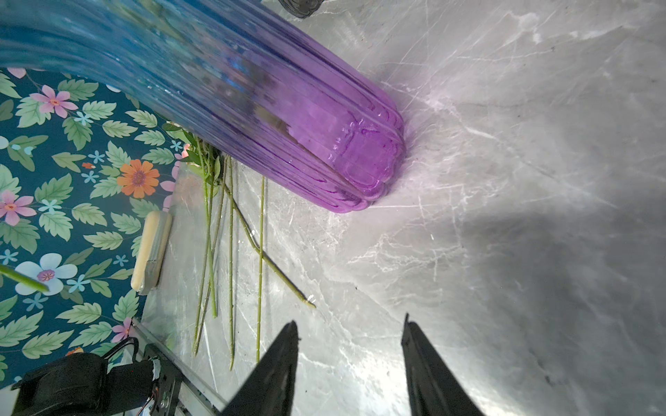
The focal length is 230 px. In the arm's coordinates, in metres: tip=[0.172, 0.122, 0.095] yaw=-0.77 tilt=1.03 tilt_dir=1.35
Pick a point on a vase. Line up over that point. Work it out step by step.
Vase: at (211, 61)
Going straight down, the gripper lands at: (431, 317)
Gap right in the picture ≈ -0.028 m
Gap up in the picture ≈ 0.108 m
Picture right, in the arm's axes = (cos(yaw), sin(yaw)) = (cos(-0.77), sin(-0.77)) = (0.718, -0.696)
Picture up, in the arm's axes = (-sin(yaw), cos(yaw)) = (0.696, 0.718)
Move = gap right × picture right + gap up × picture up = -0.028 × (0.718, -0.696) + 0.108 × (0.696, 0.718) = (0.055, 0.097) m
New position = tip + move = (0.172, 0.122) + (0.055, 0.097) = (0.227, 0.219) m
Distance to move = √(0.055² + 0.097²) = 0.112 m
Lined up before the move (within 0.02 m)? 0.112 ≥ 0.02, so no
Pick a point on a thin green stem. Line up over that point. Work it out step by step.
Thin green stem: at (264, 191)
Going straight down, the gripper lands at: (431, 317)
Gap right in the picture ≈ -0.222 m
Gap up in the picture ≈ 0.144 m
Picture right, in the arm's axes = (cos(yaw), sin(yaw)) = (cos(-0.77), sin(-0.77)) = (0.718, -0.696)
Picture up, in the arm's axes = (-sin(yaw), cos(yaw)) = (0.696, 0.718)
Move = gap right × picture right + gap up × picture up = -0.222 × (0.718, -0.696) + 0.144 × (0.696, 0.718) = (-0.059, 0.258) m
New position = tip + move = (0.172, 0.122) + (-0.059, 0.258) = (0.113, 0.380) m
Distance to move = √((-0.059)² + 0.258²) = 0.265 m
Lined up before the move (within 0.02 m)? 0.265 ≥ 0.02, so no
